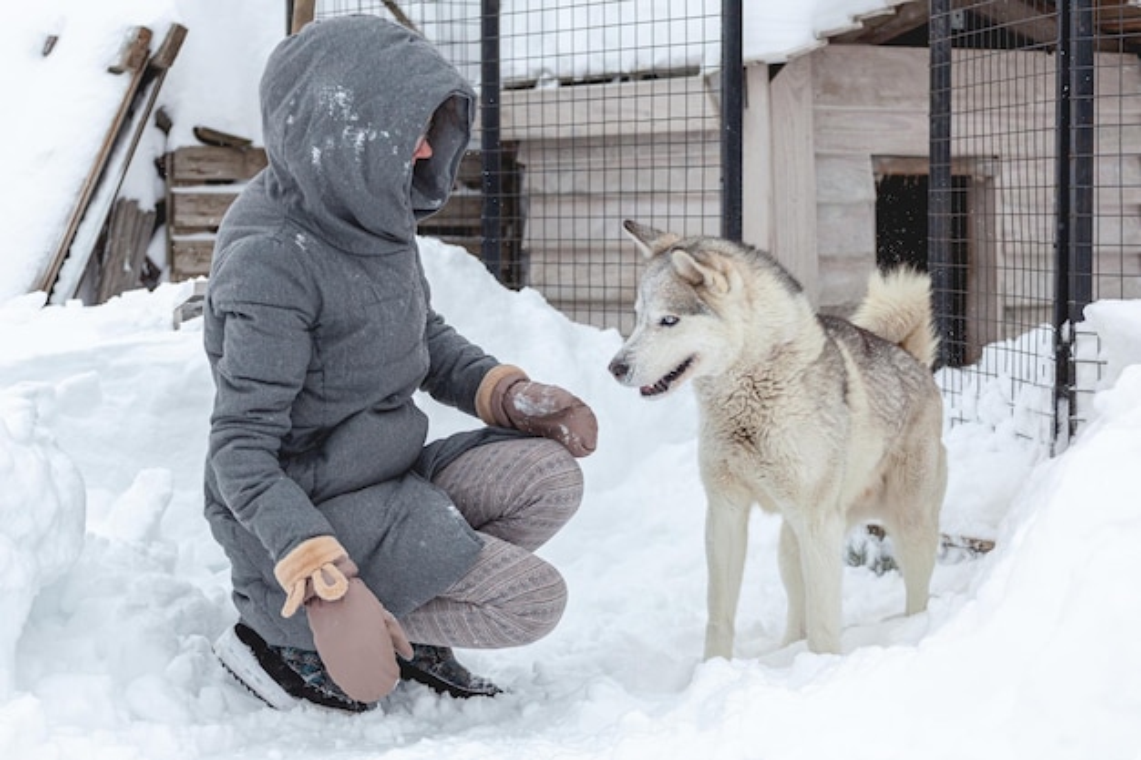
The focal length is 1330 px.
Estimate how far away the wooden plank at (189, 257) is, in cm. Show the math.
Opposite edges: (191, 234), (191, 278)
Real size ≈ 26.8 cm
Apparent size = 278 - 234 = 44 px
Depth = focal length * real size / apparent size = 1330 * 26.8 / 44 = 810.1 cm
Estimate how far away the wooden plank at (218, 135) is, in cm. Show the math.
Opposite edges: (192, 129), (252, 146)
Real size ≈ 39.0 cm
Apparent size = sqrt((252 - 192)^2 + (146 - 129)^2) = 62 px
Depth = focal length * real size / apparent size = 1330 * 39.0 / 62 = 836.6 cm
